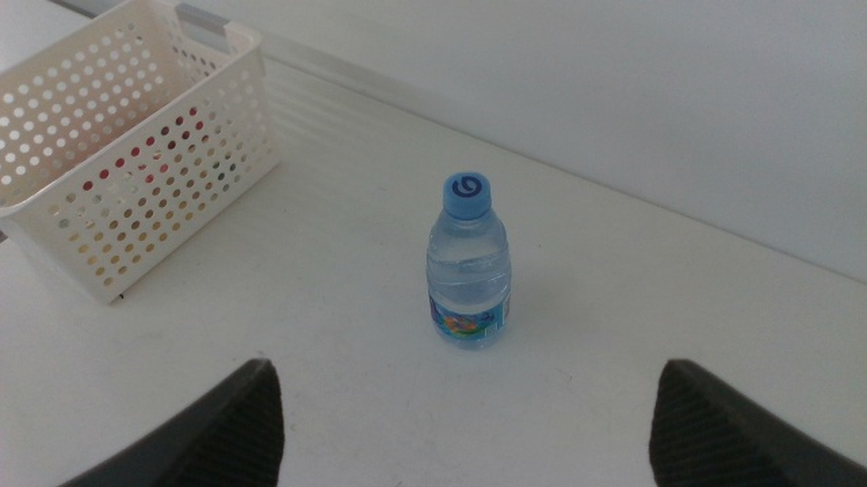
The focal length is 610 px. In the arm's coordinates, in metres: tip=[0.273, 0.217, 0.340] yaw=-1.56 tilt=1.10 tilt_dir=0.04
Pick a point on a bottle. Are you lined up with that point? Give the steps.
Bottle: pixel (470, 264)
Spot straight below the gripper: below the image
Gap right in the image ≈ 0.004 m
Gap up in the image ≈ 0.219 m
Image right, in the arm's axes = (cos(yaw), sin(yaw)) = (cos(-1.56), sin(-1.56)) = (0.011, -1.000)
Image up, in the arm's axes = (-sin(yaw), cos(yaw)) = (1.000, 0.011)
Move = gap right × image right + gap up × image up = 0.004 × (0.011, -1.000) + 0.219 × (1.000, 0.011) = (0.219, -0.002) m
Target = tip + move = (0.273, 0.217) + (0.219, -0.002) = (0.492, 0.215) m
Distance to move = √(0.219² + (-0.002)²) = 0.219 m
Lined up (within 0.02 m)? 0.219 ≥ 0.02, so no
